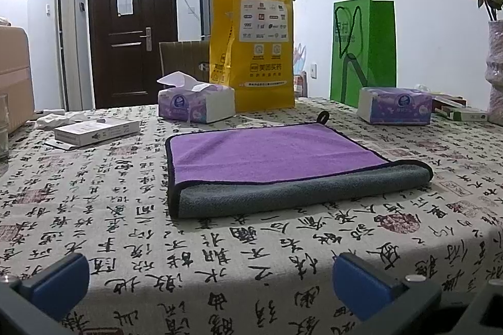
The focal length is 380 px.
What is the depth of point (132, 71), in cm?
478.7
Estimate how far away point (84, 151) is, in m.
0.585
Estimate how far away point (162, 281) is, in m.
0.259
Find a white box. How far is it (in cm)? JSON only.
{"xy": [81, 134], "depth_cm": 61.2}
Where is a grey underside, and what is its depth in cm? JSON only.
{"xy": [201, 201], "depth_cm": 34.9}
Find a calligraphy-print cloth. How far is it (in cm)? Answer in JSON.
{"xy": [238, 286], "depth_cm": 25.8}
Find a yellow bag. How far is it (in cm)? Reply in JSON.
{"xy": [252, 25], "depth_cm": 77.5}
